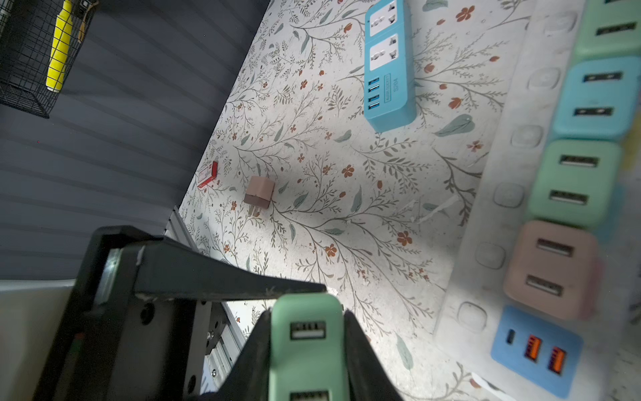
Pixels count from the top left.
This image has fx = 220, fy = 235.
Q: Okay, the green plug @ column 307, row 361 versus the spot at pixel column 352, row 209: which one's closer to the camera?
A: the green plug @ column 307, row 361
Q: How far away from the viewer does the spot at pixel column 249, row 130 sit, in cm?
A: 48.0 cm
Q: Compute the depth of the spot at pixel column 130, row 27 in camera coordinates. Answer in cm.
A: 46.5 cm
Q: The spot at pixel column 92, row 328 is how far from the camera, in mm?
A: 82 mm
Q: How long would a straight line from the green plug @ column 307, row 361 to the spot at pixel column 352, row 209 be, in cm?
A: 20.9 cm
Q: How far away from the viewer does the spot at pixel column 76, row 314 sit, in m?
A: 0.087 m
